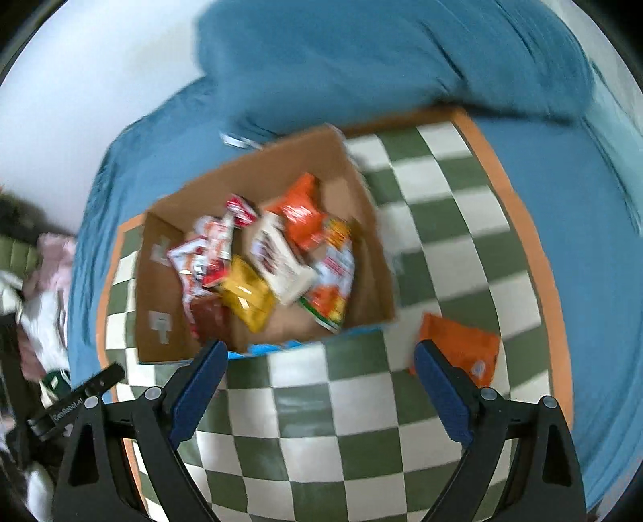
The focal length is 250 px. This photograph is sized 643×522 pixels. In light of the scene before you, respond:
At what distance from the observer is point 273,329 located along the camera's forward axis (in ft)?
1.117

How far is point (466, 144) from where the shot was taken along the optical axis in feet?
1.141

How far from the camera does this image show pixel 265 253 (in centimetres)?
34.4

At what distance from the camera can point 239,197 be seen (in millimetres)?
369

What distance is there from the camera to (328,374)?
30.6 cm

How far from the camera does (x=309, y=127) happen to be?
347 mm

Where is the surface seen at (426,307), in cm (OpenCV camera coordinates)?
(14.0, 4.5, 30.2)

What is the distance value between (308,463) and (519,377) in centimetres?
31.6

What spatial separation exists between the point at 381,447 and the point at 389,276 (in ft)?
0.747

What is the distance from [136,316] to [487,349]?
0.481m

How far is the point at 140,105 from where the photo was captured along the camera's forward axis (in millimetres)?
650

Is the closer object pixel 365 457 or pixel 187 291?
pixel 365 457

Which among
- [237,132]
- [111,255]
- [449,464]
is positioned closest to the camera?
[449,464]

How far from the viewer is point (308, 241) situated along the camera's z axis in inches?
13.49

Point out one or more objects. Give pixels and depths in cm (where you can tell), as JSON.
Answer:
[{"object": "blue bedspread", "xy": [595, 225]}, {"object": "big blue duvet", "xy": [382, 52]}, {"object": "orange snack packet", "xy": [462, 345], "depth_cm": 25.6}]

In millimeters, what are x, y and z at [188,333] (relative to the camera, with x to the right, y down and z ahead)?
(-223, 103, 371)

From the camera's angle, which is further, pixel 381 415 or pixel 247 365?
pixel 247 365

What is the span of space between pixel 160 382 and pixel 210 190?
1.142ft
